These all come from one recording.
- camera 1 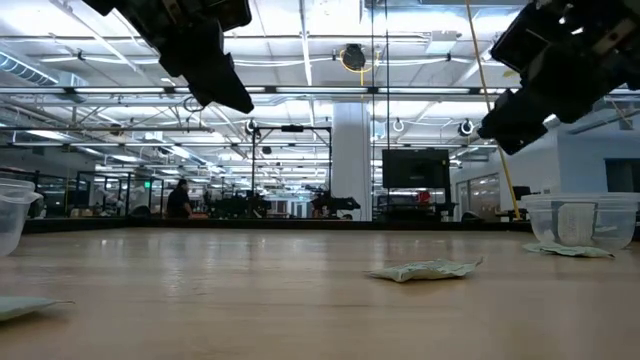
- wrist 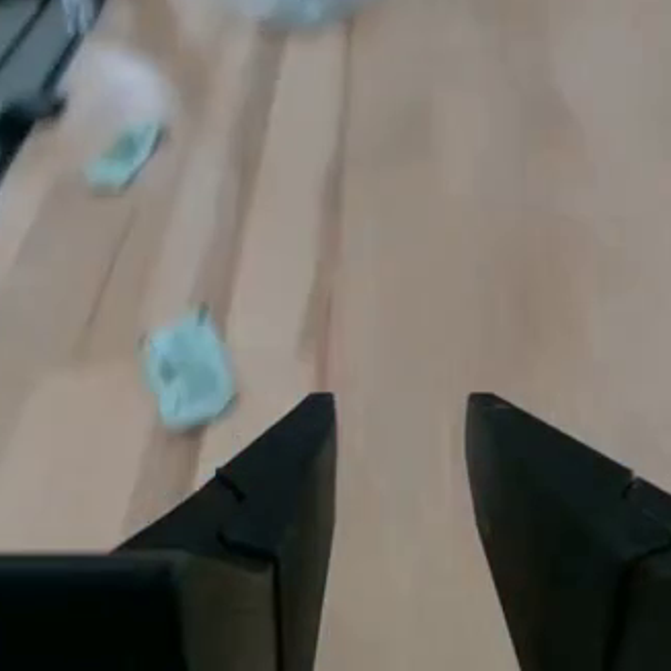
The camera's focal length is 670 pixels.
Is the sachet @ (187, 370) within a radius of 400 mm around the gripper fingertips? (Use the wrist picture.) Yes.
